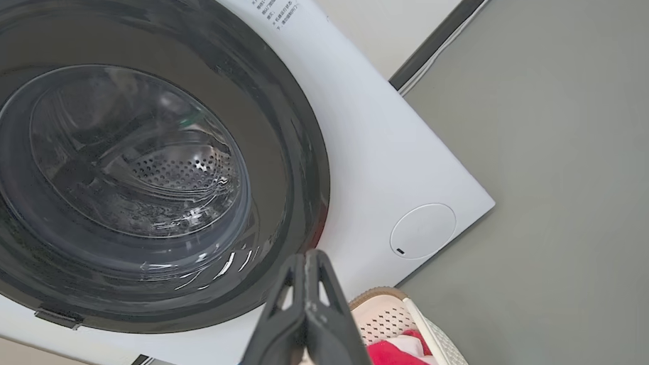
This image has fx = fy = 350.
> How far is pixel <26, 214> from where the picture was taken? Roughly is fine. Don't use digits.
forty-one centimetres
> Tell me if pixel <170, 274> is beyond 31 centimetres from the camera.
yes
> How far does pixel <75, 160> sit from pixel <170, 274>? Roughly is fine. Don't use digits.
twenty-one centimetres
> What's the as-the-crow-flies distance from pixel <53, 105> to pixel <26, 214>? Roughly is fine. Don't use digits.
sixteen centimetres
> How far into the scene is pixel <75, 160>, counting from the camera? Roughly is fine. Don't use digits.
forty-one centimetres
> camera to pixel <53, 105> distance pls
Roughly is fine. Don't use digits.
thirty-six centimetres
